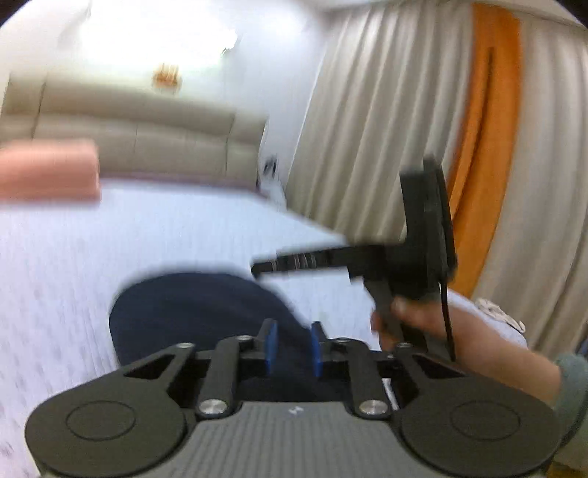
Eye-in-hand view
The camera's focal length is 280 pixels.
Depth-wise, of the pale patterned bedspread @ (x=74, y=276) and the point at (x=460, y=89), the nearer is the pale patterned bedspread @ (x=74, y=276).
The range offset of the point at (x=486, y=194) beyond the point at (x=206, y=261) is 2.1 ft.
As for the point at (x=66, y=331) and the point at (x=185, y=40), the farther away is the point at (x=185, y=40).
